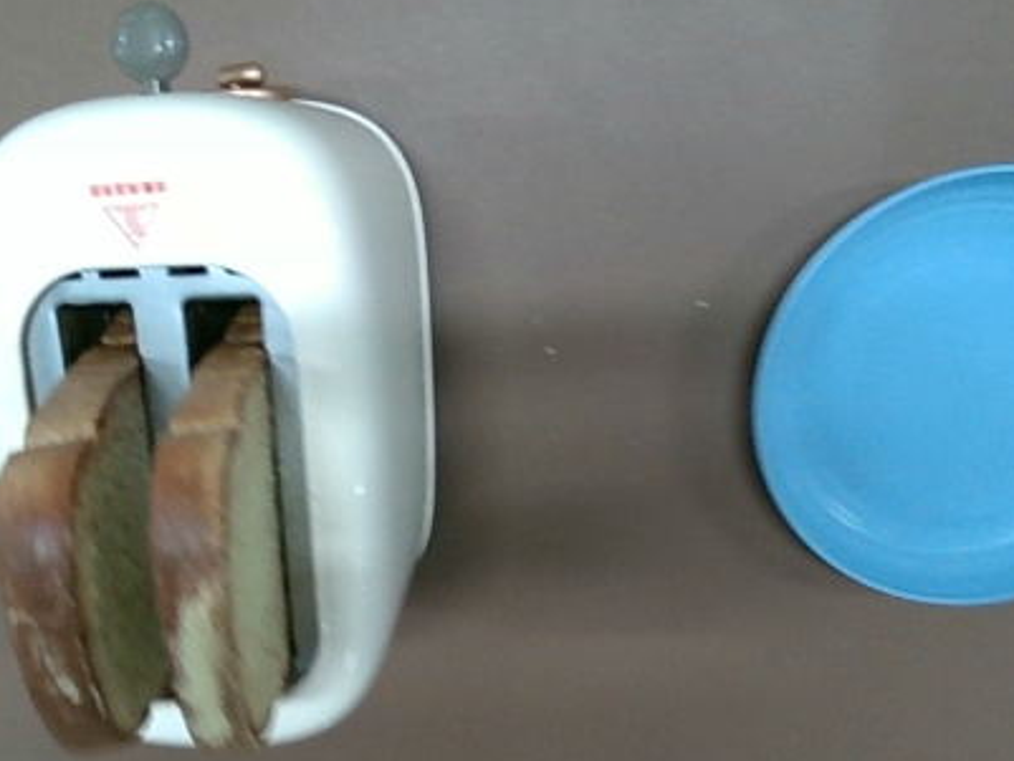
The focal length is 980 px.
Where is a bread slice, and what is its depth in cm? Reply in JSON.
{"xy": [216, 494], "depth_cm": 25.0}
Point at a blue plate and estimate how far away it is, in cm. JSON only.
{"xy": [995, 360], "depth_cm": 44.1}
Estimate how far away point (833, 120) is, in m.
0.424
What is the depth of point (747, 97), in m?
0.424
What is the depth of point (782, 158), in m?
0.430
